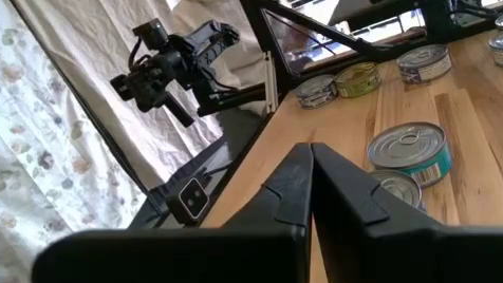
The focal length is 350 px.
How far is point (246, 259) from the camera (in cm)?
3.5
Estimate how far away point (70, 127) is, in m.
1.623
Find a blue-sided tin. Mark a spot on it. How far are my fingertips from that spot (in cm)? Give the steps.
Where the fingertips would meet: at (315, 156), depth: about 10.9 cm
Blue-sided tin: at (409, 148), depth: about 36.5 cm
Ahead = object depth - fingertip depth = 36.5 - 10.9 = 25.6 cm
Right of the fingertips: about 12.4 cm
Down from the fingertips: about 3.5 cm
Distance = sqrt(ahead^2 + right^2 + down^2) = sqrt(25.6^2 + 12.4^2 + 3.5^2) = 28.7 cm
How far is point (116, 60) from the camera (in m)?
1.860
